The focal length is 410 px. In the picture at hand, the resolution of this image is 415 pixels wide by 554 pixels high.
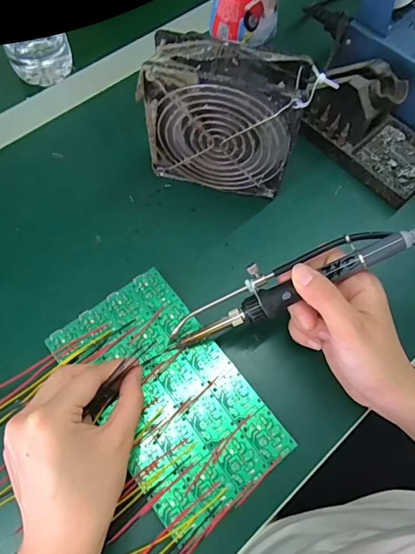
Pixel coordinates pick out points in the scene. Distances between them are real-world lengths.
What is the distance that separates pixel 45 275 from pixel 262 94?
22.6cm

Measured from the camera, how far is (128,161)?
39.9 cm

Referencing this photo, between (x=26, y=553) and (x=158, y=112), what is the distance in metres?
0.303

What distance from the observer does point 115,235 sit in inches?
14.37

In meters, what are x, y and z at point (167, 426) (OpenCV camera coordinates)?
(-0.028, 0.106, 0.292)

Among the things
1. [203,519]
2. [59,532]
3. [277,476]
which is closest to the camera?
[59,532]

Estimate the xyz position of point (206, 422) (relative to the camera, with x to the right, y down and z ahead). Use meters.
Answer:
(-0.001, 0.105, 0.294)

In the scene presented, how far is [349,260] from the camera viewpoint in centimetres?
27.8

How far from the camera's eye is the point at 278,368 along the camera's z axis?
0.330 metres

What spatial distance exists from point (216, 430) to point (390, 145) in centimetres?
32.4

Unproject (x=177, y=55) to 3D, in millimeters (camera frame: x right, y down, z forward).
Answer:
(-21, -159, 293)

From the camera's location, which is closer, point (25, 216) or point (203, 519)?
point (203, 519)

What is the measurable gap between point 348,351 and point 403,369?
4.1cm

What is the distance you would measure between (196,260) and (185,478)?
172 millimetres

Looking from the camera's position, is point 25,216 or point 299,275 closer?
point 299,275

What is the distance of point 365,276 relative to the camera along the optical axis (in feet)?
0.928

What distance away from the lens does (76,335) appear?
316 mm

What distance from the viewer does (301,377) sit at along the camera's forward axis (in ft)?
1.061

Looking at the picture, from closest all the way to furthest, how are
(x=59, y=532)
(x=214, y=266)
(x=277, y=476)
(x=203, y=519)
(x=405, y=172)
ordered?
(x=59, y=532) → (x=203, y=519) → (x=277, y=476) → (x=214, y=266) → (x=405, y=172)

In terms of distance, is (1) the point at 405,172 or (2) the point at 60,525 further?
(1) the point at 405,172

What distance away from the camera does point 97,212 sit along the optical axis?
0.376m

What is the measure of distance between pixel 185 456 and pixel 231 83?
0.854ft

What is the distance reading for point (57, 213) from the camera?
14.76 inches
